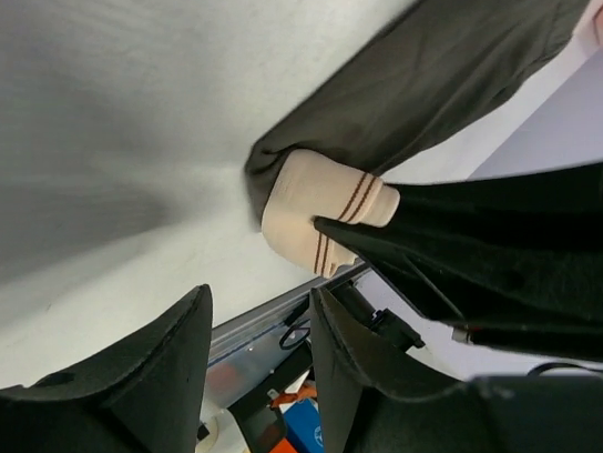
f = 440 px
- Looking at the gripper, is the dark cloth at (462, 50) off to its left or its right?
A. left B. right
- B.
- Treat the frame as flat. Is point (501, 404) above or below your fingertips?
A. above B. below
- B.
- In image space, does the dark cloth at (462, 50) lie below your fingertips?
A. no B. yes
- A.
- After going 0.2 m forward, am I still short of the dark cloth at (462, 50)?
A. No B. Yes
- A.
